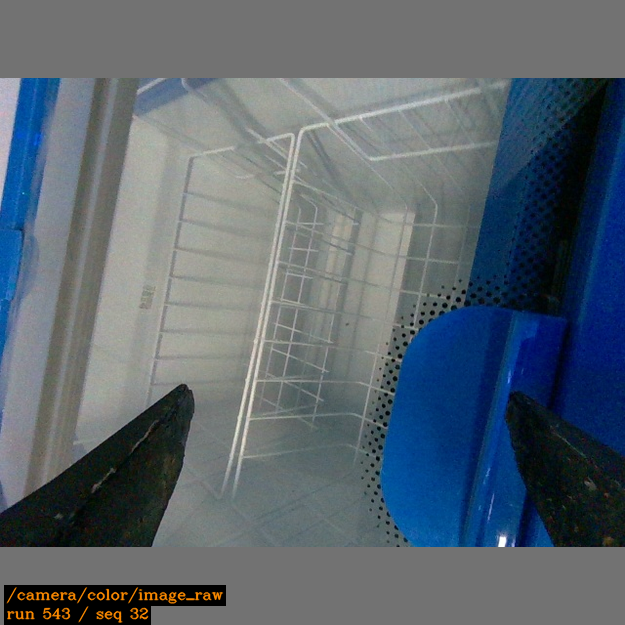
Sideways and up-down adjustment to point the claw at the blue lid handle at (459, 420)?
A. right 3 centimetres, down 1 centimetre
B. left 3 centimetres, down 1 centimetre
A
